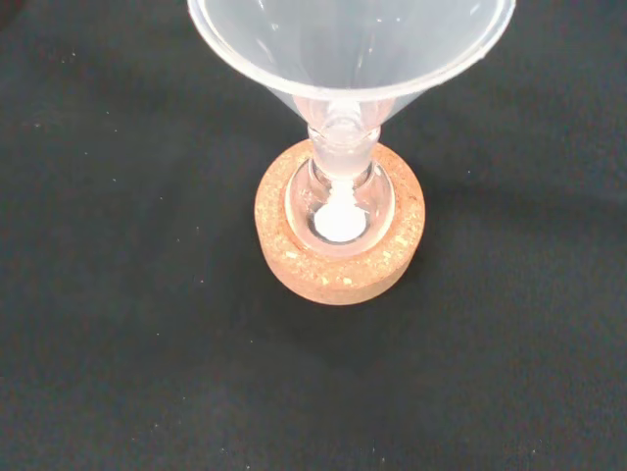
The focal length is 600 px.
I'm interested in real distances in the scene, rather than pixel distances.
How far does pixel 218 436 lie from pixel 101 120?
178mm

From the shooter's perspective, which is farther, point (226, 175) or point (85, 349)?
point (226, 175)

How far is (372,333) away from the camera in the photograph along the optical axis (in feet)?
0.929

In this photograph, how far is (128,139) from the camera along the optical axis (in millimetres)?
320

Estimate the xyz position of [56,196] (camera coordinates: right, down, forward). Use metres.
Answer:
(-0.132, -0.020, 0.308)

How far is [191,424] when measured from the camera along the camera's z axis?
26.7 cm

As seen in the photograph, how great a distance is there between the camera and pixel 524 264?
29.7 cm

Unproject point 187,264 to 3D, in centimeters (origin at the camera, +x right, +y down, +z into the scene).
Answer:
(-6.3, 1.4, 29.5)

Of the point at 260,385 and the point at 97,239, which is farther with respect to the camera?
the point at 97,239

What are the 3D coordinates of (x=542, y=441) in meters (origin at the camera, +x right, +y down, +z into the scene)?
(0.100, 0.090, 0.266)

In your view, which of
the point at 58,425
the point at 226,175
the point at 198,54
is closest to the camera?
the point at 58,425

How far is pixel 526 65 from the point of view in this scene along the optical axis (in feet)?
1.121

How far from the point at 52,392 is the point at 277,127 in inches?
6.71

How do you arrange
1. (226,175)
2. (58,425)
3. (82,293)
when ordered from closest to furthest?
(58,425), (82,293), (226,175)

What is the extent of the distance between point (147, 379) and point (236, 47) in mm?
170

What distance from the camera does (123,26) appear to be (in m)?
0.348

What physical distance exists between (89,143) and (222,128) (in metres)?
0.070

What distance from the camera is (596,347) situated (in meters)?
0.282

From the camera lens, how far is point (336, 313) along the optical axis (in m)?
0.286

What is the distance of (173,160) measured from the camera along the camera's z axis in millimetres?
316

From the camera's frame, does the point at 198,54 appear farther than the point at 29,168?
Yes

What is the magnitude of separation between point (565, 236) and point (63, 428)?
254mm
